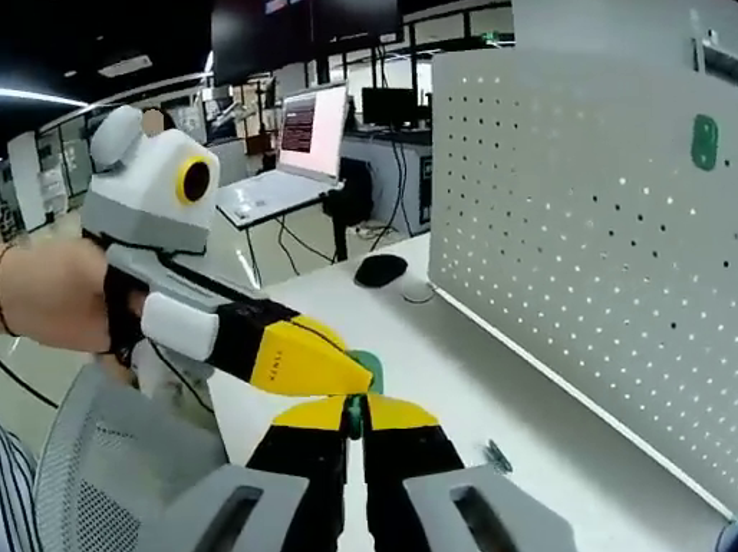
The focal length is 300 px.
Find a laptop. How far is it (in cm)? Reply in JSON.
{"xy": [306, 174], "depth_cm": 76.8}
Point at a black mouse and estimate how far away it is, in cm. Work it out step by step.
Location: (379, 270)
Edges: (356, 270), (404, 270)
Size in the image = 404 - 356 = 48 px
Real size ~ 8.7 cm
Distance = focal length * real size / size in the image = 300 * 8.7 / 48 = 54.4 cm
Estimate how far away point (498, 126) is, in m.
0.294
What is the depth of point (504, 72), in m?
0.257
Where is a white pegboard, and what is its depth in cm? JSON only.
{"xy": [552, 231], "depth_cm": 27.3}
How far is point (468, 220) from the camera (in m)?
0.386
